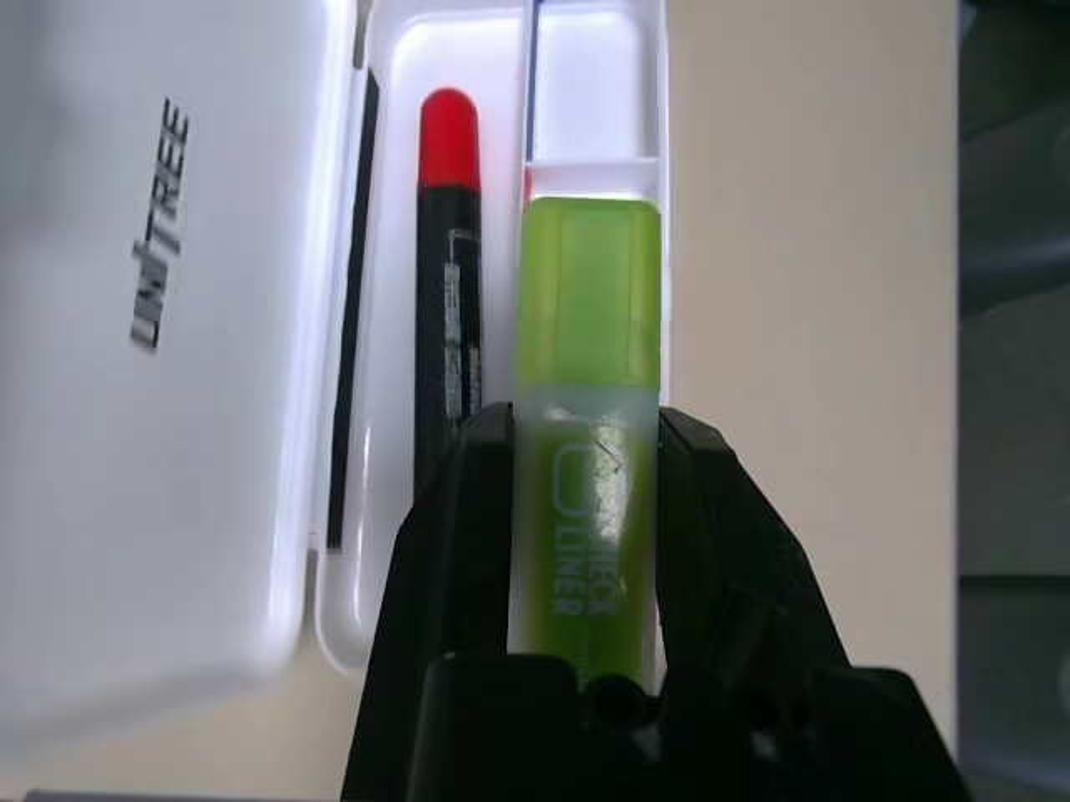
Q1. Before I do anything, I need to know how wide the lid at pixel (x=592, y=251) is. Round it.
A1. roughly 2 cm

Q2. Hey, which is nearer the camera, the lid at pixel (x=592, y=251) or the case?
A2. the lid

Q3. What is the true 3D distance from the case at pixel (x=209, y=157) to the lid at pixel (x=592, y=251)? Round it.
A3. roughly 10 cm

